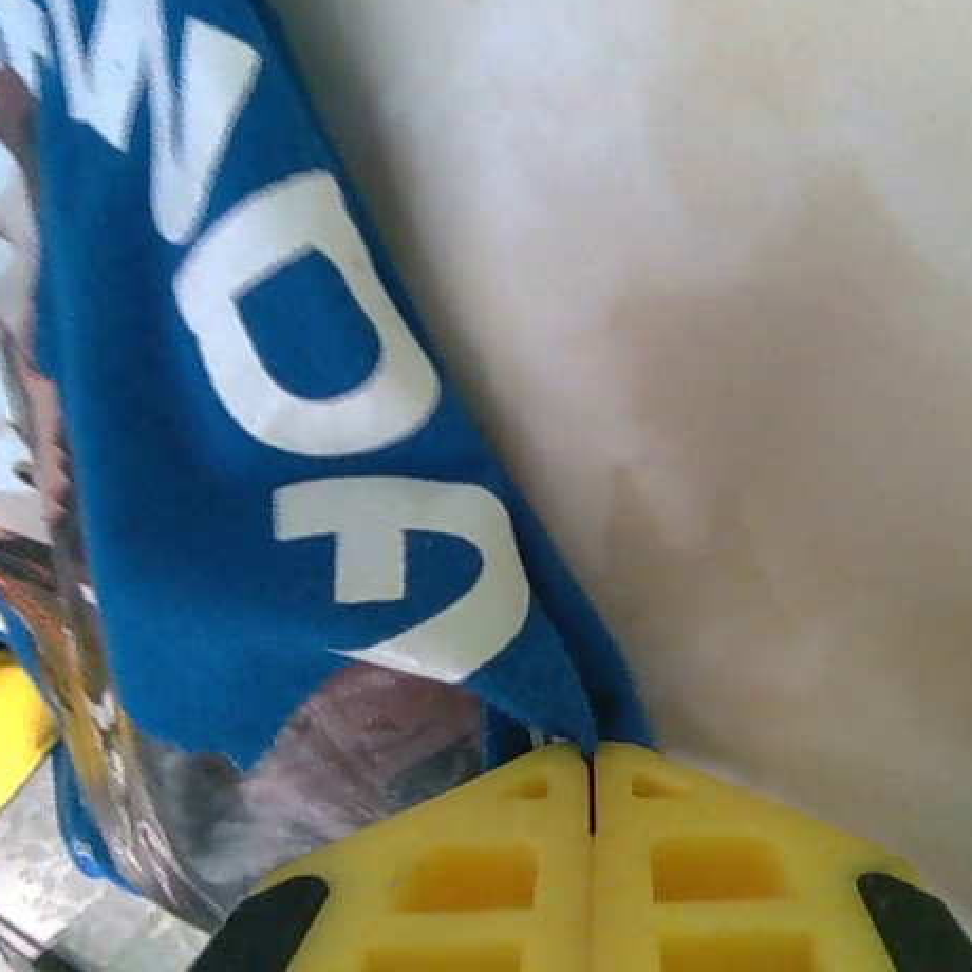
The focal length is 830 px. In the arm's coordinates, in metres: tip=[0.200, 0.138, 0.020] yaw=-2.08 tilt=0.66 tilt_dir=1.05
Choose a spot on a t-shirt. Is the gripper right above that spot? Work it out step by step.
T-shirt: at (203, 476)
Going straight down, the gripper lands at: (632, 743)
Error right in the picture ≈ -0.044 m
Error up in the picture ≈ 0.032 m
Picture right, in the arm's axes = (cos(yaw), sin(yaw)) = (cos(-2.08), sin(-2.08)) = (-0.487, -0.873)
Picture up, in the arm's axes = (-sin(yaw), cos(yaw)) = (0.873, -0.487)
Move = error right × picture right + error up × picture up = -0.044 × (-0.487, -0.873) + 0.032 × (0.873, -0.487) = (0.049, 0.023) m
Goal = tip + move = (0.200, 0.138) + (0.049, 0.023) = (0.249, 0.161) m
Length of the move = √(0.049² + 0.023²) = 0.054 m
Lined up (within 0.02 m)? 0.054 ≥ 0.02, so no
